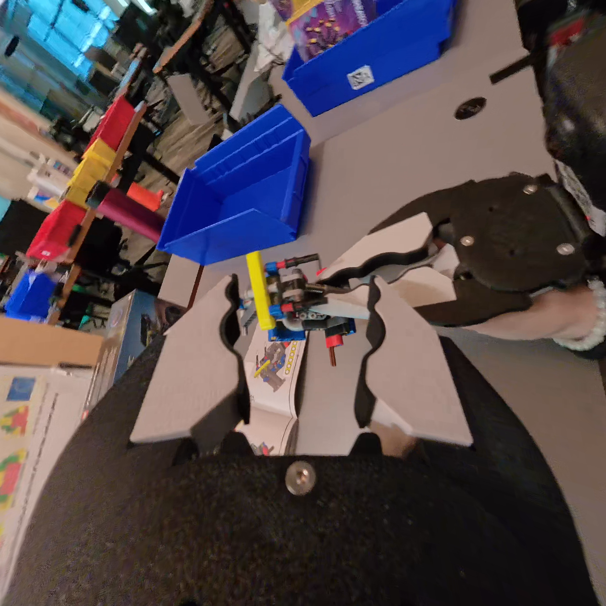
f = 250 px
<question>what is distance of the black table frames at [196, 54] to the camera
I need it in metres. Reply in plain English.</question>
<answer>Roughly 2.564 m.</answer>
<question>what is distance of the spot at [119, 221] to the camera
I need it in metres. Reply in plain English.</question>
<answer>Roughly 0.517 m.</answer>
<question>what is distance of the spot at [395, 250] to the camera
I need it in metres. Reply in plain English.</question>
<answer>Roughly 0.171 m.</answer>
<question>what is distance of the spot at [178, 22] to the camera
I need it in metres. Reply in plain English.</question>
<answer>Roughly 2.289 m.</answer>
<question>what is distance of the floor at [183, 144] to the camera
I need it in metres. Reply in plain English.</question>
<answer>Roughly 3.550 m.</answer>
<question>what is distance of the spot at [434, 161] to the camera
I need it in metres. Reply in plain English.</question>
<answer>Roughly 0.335 m.</answer>
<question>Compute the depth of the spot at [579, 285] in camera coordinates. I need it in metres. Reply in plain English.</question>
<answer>The depth is 0.146 m.</answer>
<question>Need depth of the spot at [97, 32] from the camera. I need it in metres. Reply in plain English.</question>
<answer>4.630 m, roughly.</answer>
